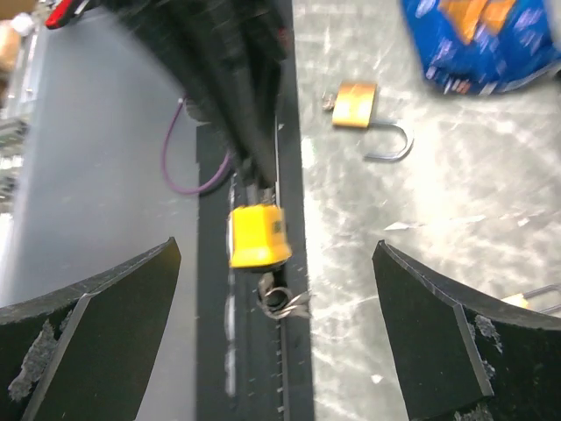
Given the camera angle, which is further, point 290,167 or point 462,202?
point 290,167

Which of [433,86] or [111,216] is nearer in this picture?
[433,86]

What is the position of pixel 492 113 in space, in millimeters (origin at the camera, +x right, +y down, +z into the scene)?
(262, -121, 436)

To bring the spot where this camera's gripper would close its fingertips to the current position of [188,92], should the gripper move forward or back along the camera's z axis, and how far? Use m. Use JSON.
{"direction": "forward", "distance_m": 0.037}

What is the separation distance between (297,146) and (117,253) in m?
0.321

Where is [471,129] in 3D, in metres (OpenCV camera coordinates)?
(0.235, -0.101, 0.437)

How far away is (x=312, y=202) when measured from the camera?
18.47 inches

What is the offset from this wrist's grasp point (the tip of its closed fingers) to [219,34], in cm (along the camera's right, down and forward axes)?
(-2.6, -10.0, 1.1)

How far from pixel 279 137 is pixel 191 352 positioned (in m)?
0.323

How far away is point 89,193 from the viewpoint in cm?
58.0

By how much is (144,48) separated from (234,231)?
0.346 feet

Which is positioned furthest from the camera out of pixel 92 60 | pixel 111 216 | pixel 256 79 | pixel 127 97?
pixel 92 60

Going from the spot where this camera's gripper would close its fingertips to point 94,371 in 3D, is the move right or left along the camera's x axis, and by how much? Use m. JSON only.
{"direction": "left", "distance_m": 0.044}

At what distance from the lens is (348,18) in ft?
1.771

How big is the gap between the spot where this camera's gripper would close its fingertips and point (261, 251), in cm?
4.9

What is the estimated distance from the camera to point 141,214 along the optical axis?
0.537 metres

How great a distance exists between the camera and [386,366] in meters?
0.388

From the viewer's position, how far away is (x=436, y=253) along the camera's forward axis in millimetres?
407

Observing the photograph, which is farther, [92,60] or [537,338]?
[92,60]

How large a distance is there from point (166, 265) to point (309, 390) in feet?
1.105

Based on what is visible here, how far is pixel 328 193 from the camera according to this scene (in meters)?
0.466

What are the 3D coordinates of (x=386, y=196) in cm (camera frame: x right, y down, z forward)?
(12.8, -1.6, 44.3)

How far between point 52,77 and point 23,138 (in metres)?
0.139

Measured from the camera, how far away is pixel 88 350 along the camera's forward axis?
0.086m

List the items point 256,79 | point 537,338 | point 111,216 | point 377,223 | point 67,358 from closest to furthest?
1. point 537,338
2. point 67,358
3. point 256,79
4. point 377,223
5. point 111,216

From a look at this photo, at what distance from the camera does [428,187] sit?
1.416 ft

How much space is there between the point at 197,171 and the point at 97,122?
0.249 metres
